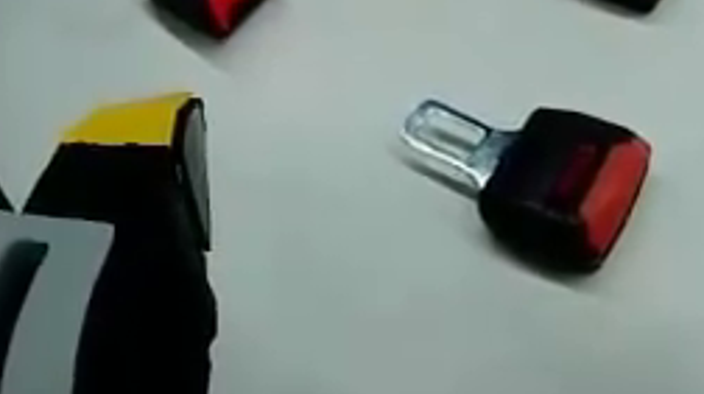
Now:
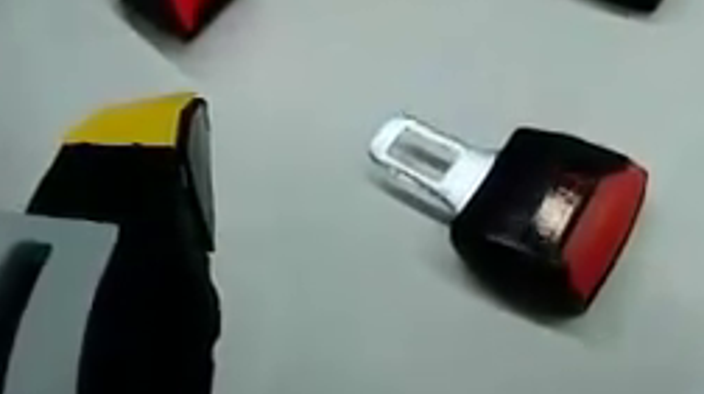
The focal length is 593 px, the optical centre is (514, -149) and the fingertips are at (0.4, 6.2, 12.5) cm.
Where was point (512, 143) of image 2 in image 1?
[531, 122]
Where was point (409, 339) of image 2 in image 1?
[439, 300]
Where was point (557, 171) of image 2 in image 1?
[572, 144]
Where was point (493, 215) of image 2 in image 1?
[515, 184]
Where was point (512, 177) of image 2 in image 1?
[532, 151]
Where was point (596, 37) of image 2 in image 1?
[601, 36]
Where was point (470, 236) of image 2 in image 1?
[495, 205]
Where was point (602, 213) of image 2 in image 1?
[612, 179]
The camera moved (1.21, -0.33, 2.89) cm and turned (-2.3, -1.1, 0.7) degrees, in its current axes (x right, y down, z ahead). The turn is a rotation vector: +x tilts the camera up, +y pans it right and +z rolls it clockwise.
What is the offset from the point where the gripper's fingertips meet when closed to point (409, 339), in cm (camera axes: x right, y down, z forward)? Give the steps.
Same point in image 1: (439, 300)
Lens distortion: too large to triangulate
Depth ~ 13.3 cm
Right of the camera ~ -3.2 cm
Down from the camera ~ 14.9 cm
From the fingertips = (right, down, depth) - fingertips = (-3.2, 14.9, 13.3) - (0.4, 6.2, 12.5) = (-3.6, 8.7, 0.8) cm
Is that point where the fingertips would close? no
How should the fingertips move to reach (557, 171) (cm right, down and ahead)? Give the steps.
Same point in image 1: (572, 144)
Lens distortion: too large to triangulate
Depth ~ 15.7 cm
Right of the camera ~ 1.3 cm
Down from the camera ~ 9.5 cm
From the fingertips = (right, down, depth) - fingertips = (1.3, 9.5, 15.7) - (0.4, 6.2, 12.5) = (0.9, 3.3, 3.2) cm
Is that point where the fingertips would close? no
